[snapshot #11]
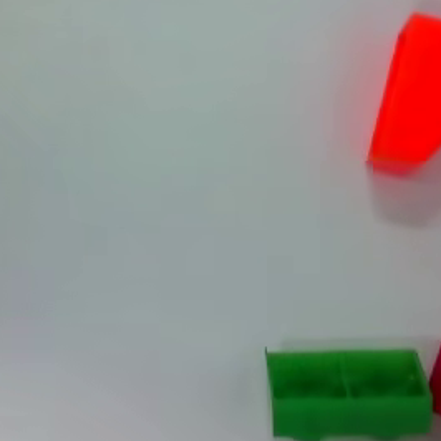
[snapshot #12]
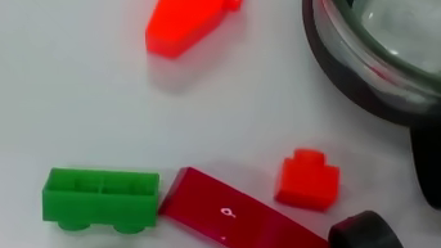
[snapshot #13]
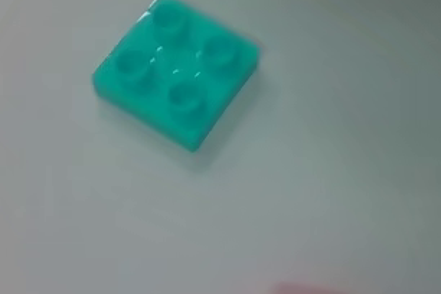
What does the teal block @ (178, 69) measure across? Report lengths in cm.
3.2
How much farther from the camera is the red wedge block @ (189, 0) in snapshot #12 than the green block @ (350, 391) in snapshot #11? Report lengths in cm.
3.1
